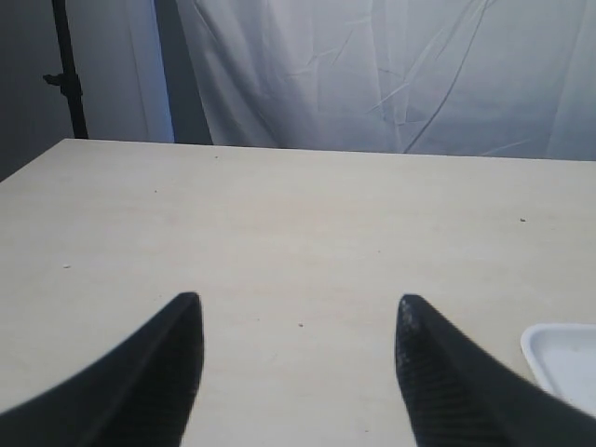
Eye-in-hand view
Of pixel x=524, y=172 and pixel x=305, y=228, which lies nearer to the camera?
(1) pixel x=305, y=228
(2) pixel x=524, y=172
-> (1) pixel x=305, y=228
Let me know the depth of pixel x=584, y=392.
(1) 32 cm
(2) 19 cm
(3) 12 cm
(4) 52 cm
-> (1) 32 cm
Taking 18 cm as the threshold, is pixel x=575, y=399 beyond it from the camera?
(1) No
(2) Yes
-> (2) Yes
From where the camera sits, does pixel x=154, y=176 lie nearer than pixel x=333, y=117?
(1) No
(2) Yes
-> (2) Yes
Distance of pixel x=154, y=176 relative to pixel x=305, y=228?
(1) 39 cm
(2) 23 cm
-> (2) 23 cm
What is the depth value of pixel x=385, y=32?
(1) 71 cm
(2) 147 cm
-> (1) 71 cm
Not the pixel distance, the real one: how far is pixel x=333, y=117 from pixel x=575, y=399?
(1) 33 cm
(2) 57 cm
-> (2) 57 cm
